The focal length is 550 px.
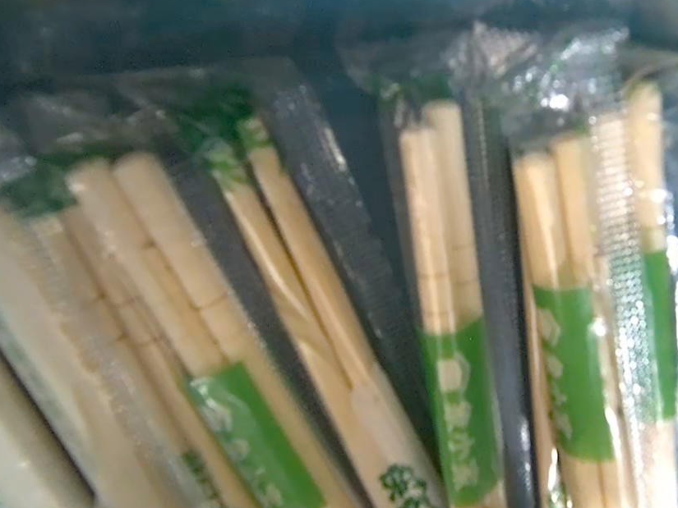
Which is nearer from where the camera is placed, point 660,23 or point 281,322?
point 660,23

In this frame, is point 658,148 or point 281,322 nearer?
point 658,148

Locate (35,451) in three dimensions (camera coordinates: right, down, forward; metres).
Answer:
(-0.041, 0.026, 0.094)

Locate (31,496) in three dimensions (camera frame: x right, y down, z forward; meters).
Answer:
(-0.042, 0.033, 0.094)

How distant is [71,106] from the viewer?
0.264 feet

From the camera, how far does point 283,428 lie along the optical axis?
88 millimetres

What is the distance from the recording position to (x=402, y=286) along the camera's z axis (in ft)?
0.264

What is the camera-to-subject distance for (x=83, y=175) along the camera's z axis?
0.265ft

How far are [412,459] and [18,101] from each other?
0.228 ft

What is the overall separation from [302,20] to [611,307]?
2.13 inches

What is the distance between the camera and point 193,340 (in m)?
0.085

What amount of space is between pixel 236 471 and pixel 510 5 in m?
0.075

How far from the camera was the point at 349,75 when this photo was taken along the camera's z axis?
2.85 inches

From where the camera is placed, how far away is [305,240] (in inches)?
3.13

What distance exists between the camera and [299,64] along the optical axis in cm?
7.4

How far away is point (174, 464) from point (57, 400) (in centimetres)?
1.8

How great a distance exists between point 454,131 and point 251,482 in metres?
0.059

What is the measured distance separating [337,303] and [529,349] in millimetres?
29

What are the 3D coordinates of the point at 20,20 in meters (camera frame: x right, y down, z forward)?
(-0.036, -0.026, 0.077)

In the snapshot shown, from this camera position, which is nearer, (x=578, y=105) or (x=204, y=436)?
(x=578, y=105)

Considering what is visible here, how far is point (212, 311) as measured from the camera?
0.276 feet
